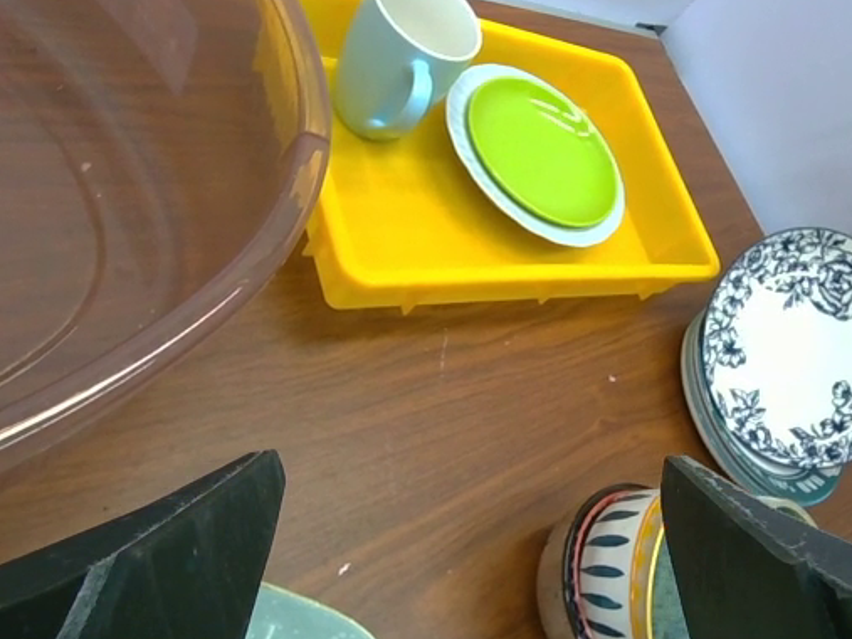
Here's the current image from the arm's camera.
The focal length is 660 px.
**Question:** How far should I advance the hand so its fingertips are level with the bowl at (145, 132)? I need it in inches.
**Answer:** 11.5 in

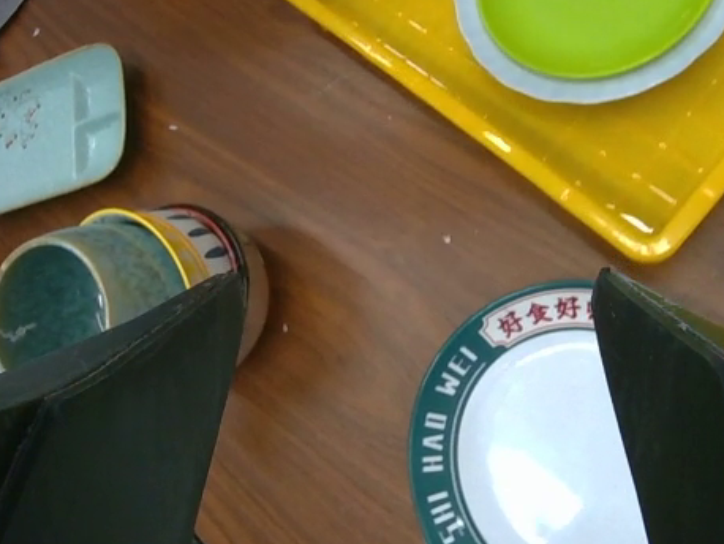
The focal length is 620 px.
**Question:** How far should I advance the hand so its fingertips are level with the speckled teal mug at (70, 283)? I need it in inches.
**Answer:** 5.4 in

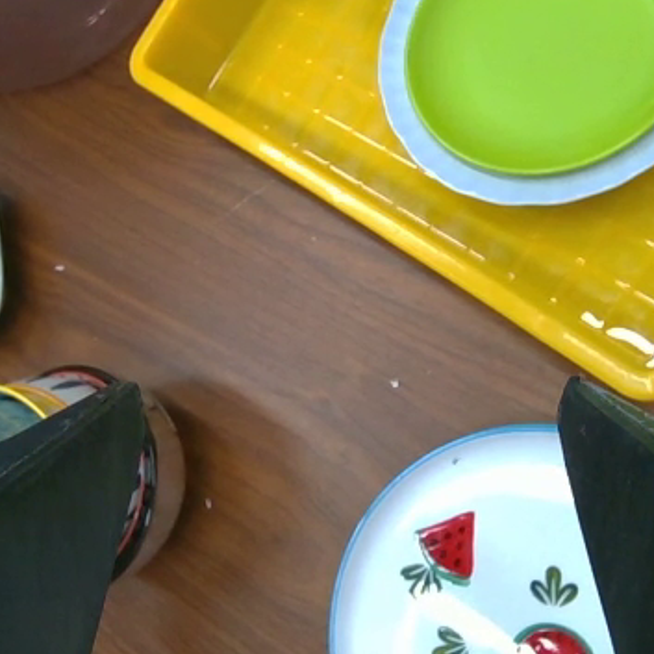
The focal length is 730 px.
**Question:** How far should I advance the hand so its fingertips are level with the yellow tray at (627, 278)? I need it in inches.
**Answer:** 6.6 in

